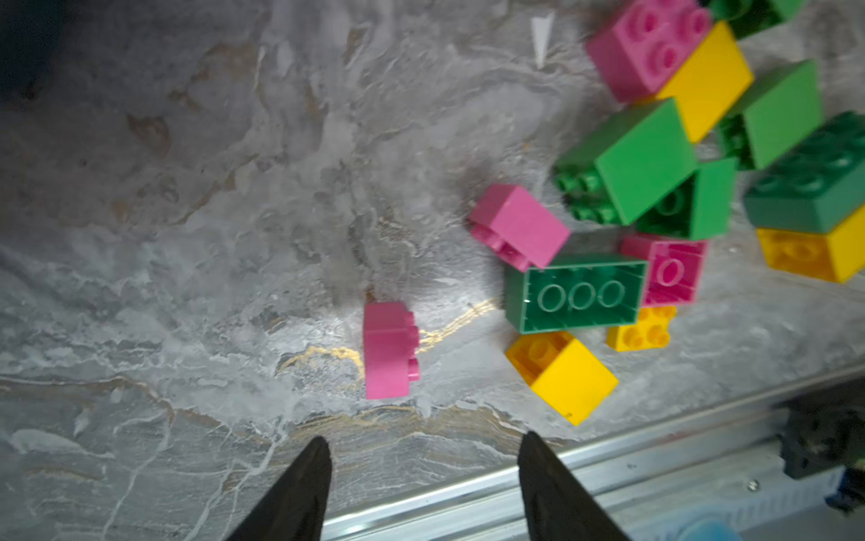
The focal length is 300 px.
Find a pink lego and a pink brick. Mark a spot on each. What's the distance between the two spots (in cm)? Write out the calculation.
Pink lego: at (518, 228), depth: about 12.5 cm
Pink brick: at (392, 335), depth: about 12.8 cm
Offset across the image: about 6.7 cm
Depth offset = 12.8 - 12.5 = 0.3 cm
Distance = sqrt(offset across the image^2 + depth offset^2) = sqrt(6.7^2 + 0.3^2) = 6.7 cm
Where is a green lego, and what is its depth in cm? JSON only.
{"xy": [635, 156], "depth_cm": 12.4}
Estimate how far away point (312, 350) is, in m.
0.157
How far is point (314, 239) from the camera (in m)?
0.143
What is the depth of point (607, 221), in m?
0.135
